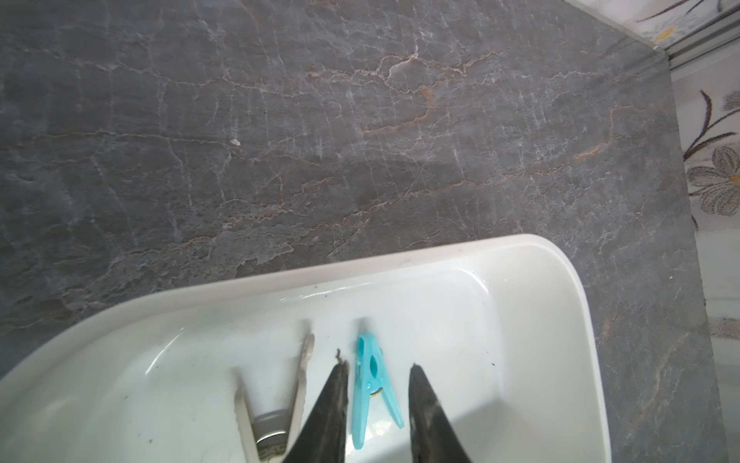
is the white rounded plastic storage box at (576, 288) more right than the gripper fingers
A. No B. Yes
B.
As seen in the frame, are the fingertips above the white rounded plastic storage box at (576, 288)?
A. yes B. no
B.
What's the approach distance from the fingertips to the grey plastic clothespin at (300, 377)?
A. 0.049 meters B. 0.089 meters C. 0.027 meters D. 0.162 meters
C.
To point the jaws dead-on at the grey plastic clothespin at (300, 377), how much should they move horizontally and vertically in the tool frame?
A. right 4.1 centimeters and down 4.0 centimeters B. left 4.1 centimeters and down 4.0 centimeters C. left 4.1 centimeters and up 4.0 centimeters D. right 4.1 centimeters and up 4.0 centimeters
B.
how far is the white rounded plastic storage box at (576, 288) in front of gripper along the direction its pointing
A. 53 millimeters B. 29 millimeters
A.
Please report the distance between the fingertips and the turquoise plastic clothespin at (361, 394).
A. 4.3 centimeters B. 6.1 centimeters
B.
